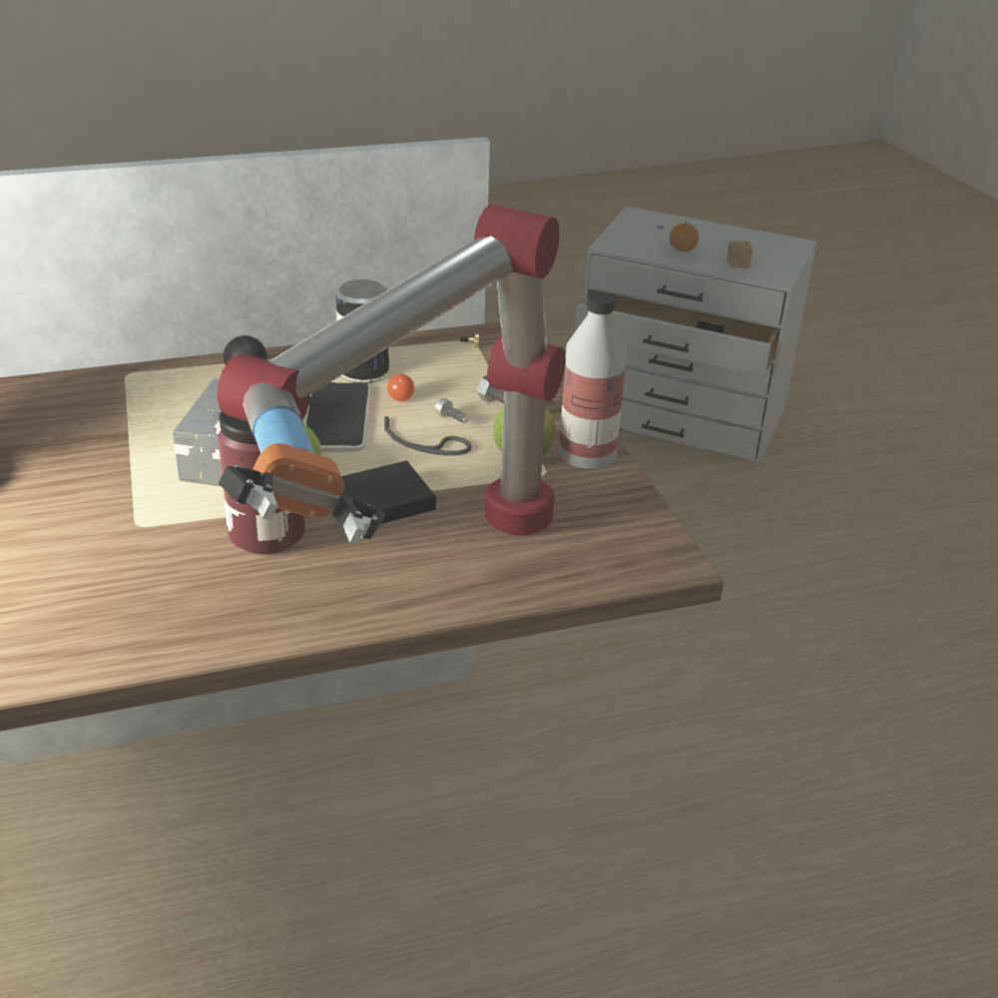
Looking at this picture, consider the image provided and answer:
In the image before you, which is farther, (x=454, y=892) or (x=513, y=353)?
(x=454, y=892)

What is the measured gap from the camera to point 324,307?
2004 mm

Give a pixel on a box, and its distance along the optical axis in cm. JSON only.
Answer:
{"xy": [391, 490], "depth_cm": 140.8}

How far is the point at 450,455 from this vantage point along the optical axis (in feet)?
4.946

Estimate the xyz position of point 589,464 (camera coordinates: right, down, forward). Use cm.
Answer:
(10.8, -4.1, 149.3)

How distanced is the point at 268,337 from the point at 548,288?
7.213 ft

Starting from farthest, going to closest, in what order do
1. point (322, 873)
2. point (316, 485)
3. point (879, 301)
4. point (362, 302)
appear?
point (879, 301) → point (322, 873) → point (362, 302) → point (316, 485)

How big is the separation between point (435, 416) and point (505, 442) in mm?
262

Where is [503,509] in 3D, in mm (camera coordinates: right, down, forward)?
(5, 11, 1365)

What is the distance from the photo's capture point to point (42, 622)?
48.64 inches

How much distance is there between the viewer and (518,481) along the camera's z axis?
4.448 ft

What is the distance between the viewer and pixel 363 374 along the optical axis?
163.3cm

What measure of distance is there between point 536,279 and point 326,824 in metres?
1.350

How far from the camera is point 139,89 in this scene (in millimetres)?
4154

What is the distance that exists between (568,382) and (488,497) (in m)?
0.176

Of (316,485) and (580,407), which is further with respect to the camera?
(580,407)

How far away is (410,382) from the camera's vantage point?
1.593 metres

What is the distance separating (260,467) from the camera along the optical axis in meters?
0.996
